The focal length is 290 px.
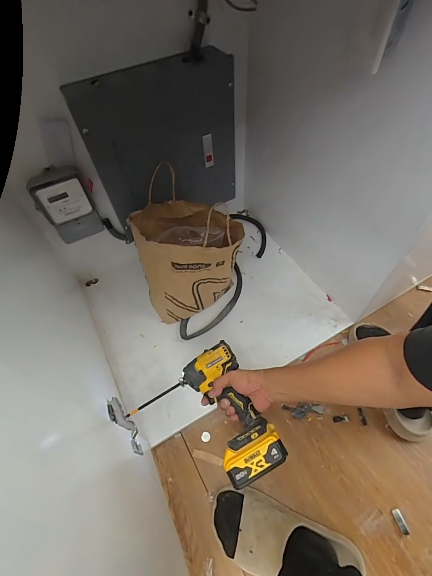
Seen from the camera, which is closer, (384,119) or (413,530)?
(384,119)

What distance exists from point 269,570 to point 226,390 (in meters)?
0.316

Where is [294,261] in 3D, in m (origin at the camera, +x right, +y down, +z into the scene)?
(0.260, -0.087, 0.948)

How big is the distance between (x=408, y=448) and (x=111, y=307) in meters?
0.859

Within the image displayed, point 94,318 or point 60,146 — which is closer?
point 60,146

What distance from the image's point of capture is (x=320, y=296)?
34.51 inches

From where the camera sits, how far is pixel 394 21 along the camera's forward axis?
419 millimetres

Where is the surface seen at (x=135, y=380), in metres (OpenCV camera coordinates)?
(-0.219, 0.251, 0.779)

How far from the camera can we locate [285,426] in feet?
2.299

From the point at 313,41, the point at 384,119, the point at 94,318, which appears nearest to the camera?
the point at 384,119

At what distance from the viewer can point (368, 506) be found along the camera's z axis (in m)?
0.605

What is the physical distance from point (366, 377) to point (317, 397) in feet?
0.313

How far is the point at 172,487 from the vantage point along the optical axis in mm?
644

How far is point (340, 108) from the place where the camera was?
49.8 cm

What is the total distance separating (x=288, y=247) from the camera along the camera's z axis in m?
0.954

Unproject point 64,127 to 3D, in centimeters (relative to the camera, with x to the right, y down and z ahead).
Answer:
(-32.9, -34.8, 62.4)

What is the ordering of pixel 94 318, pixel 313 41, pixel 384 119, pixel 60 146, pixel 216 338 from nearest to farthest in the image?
pixel 384 119 < pixel 313 41 < pixel 60 146 < pixel 216 338 < pixel 94 318

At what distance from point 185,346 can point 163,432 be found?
0.725ft

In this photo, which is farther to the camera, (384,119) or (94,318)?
(94,318)

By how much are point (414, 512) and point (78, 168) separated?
1055 mm

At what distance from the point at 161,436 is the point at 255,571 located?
310 millimetres

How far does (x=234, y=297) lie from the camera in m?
0.873

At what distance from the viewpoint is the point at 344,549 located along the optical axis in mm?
541
